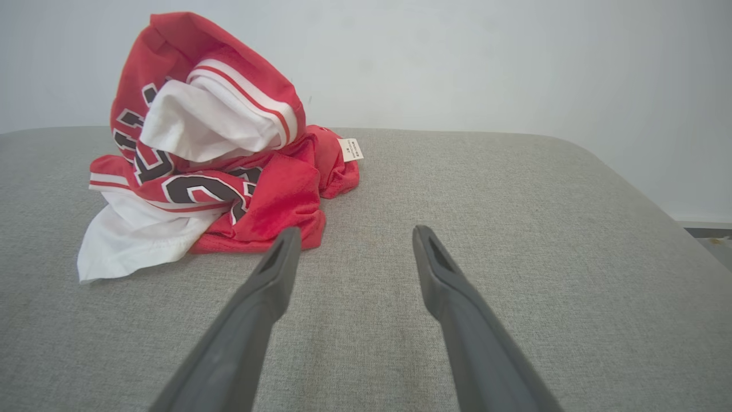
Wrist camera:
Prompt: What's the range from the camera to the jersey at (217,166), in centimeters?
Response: approximately 21.9 cm

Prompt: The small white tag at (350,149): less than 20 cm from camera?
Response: nope

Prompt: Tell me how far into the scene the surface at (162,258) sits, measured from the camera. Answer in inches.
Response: approximately 7.8 in

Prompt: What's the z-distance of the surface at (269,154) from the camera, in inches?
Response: approximately 9.0 in

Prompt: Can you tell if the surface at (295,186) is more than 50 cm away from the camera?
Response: nope

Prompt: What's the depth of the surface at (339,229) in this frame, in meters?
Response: approximately 0.246 m

